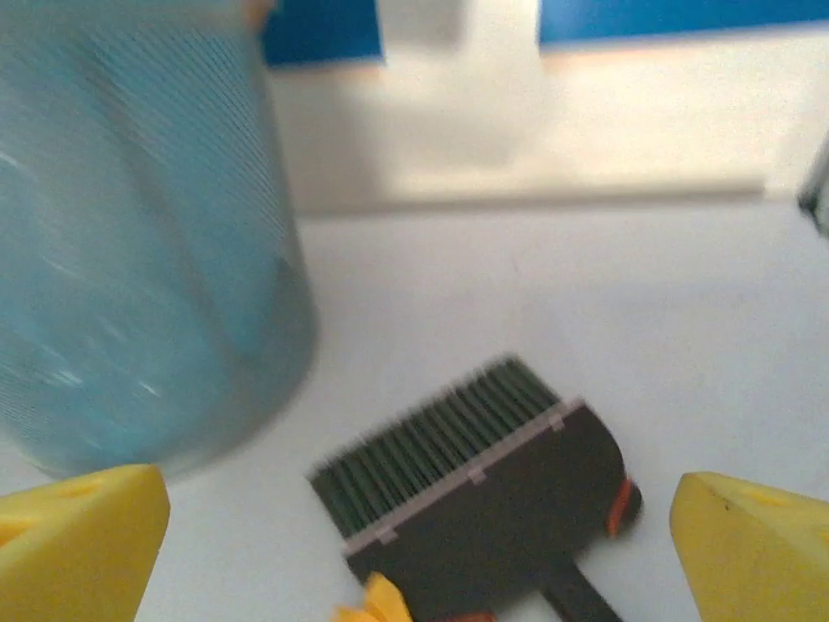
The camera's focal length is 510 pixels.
three-part fingertip move to the yellow scrap at (376, 603) (m; positive means left and up and forward): [0.02, -0.14, 0.07]
